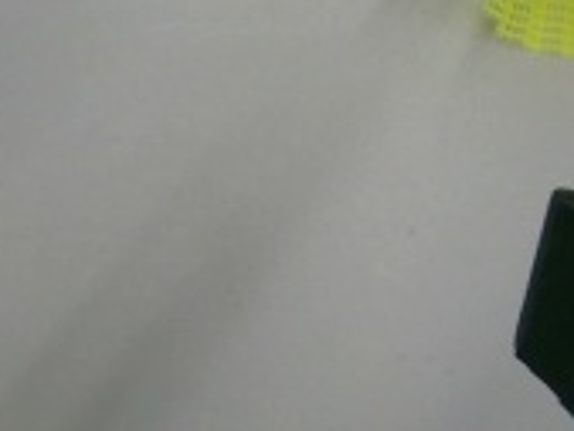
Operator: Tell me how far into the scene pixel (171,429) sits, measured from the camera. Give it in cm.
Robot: About 18.4 cm from the camera.
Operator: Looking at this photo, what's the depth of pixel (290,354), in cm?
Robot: It's 19.5 cm away.
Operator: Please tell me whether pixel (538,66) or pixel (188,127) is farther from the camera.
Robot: Pixel (538,66), it's more distant.
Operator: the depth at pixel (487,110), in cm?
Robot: About 22.0 cm from the camera.
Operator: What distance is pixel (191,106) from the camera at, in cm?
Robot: It's about 19.8 cm away.
